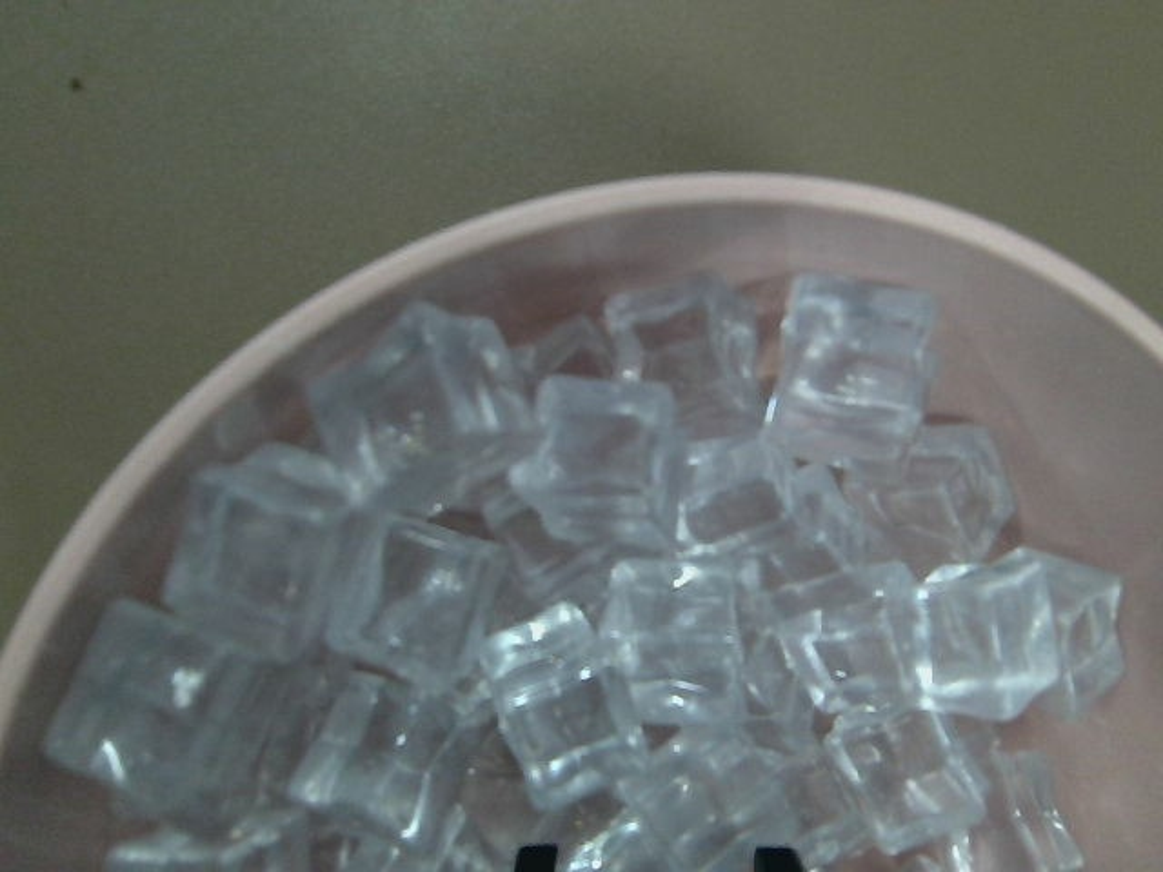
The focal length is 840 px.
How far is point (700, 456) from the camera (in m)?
0.141
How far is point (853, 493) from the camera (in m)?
0.157
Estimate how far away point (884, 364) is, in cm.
13.6
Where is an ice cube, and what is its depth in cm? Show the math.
Pixel: (571, 727)
Opposite edges: (502, 730), (622, 678)
Size in pixels = √((622 - 502)² + (730 - 678)²) = 131 px
True size ≈ 2.3 cm
Distance from the camera = focal length × true size / size in pixels = 840 × 2.3 / 131 = 14.7 cm
